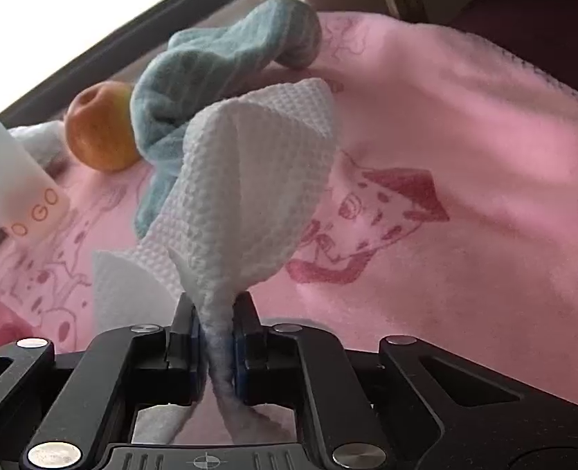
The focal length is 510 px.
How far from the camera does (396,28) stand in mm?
370

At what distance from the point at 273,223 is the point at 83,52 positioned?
580 millimetres

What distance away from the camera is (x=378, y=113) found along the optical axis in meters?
0.339

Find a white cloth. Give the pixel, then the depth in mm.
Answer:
[250, 196], 124 mm

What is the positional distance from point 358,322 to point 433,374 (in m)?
0.152

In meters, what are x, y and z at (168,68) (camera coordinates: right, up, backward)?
(-0.085, 0.120, -0.351)

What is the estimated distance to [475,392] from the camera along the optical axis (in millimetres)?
80

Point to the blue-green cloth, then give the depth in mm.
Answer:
(202, 78), 358 mm

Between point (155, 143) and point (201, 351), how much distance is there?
0.828 ft

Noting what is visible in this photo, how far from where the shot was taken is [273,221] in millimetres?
127

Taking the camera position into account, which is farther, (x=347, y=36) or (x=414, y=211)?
(x=347, y=36)

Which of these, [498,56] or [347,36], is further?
[347,36]

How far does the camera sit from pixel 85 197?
42.0 centimetres

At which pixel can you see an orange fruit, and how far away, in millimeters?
[102, 127], 392 millimeters

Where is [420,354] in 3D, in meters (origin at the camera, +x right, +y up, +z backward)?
(0.024, -0.021, -0.089)

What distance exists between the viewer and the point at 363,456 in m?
0.061

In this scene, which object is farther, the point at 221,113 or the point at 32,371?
the point at 221,113

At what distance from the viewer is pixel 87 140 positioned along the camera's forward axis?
0.396 metres

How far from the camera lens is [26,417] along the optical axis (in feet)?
0.230

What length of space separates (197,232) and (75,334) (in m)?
0.240
